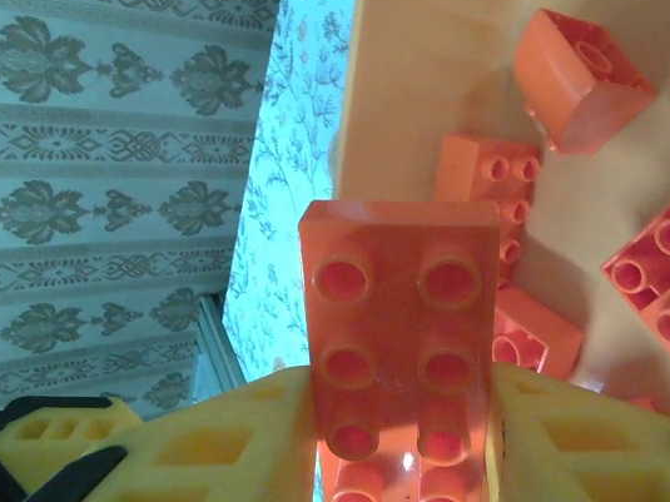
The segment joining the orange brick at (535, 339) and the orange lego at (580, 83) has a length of 8 centimeters.
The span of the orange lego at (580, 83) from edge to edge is 4 centimeters.
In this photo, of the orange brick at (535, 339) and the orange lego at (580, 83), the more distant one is the orange brick.
